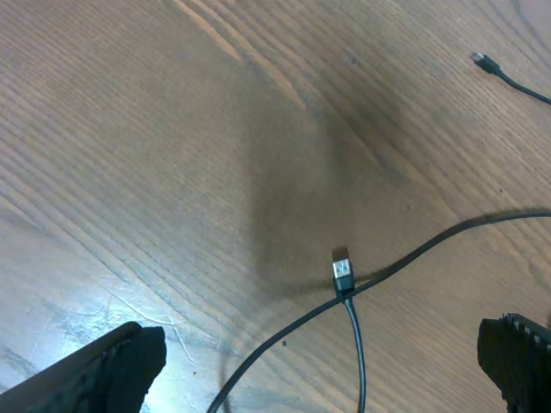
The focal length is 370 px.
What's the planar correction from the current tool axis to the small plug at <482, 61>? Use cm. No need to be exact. Move 15 cm to the right and 4 cm up.
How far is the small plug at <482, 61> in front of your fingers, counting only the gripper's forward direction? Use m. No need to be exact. Roughly 0.31 m ahead of the tips.
